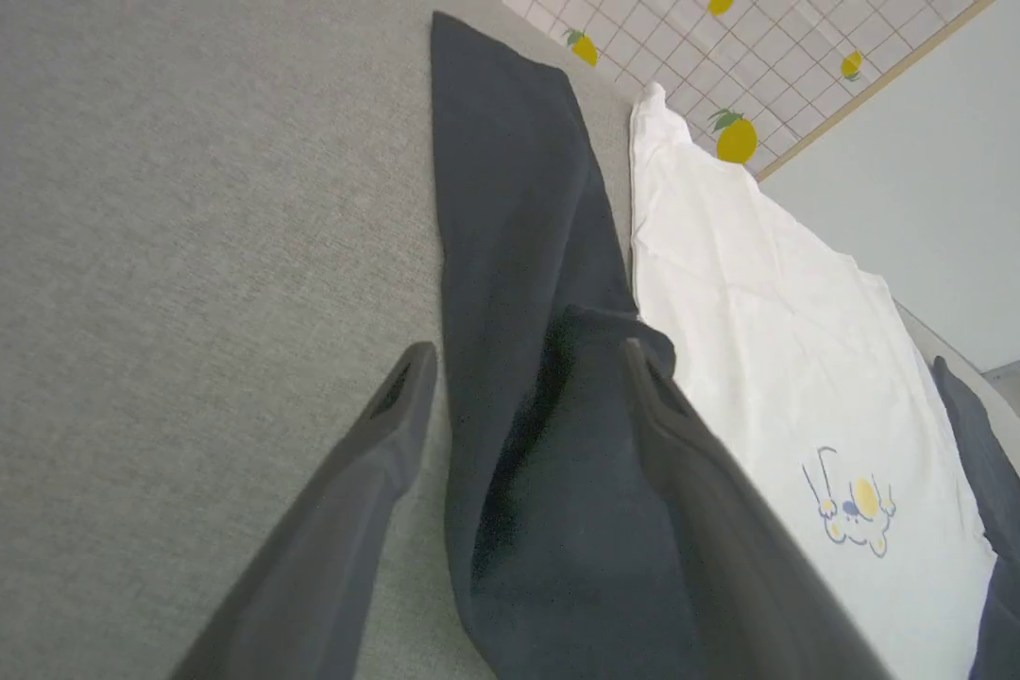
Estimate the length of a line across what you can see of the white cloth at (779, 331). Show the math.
Physical size ≈ 41.1 cm
Opposite edges: (630, 131), (983, 605)
Size in pixels = √((983 − 630)² + (605 − 131)²) = 591 px
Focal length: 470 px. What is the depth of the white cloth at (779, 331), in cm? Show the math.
Distance = focal length × physical size ÷ size in pixels = 470 × 41.1 ÷ 591 = 32.7 cm
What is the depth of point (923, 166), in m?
0.951
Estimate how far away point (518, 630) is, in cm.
16.0
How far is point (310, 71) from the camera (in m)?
0.232
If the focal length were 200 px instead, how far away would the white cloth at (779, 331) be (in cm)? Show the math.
Distance = focal length × physical size ÷ size in pixels = 200 × 41.1 ÷ 591 = 13.9 cm
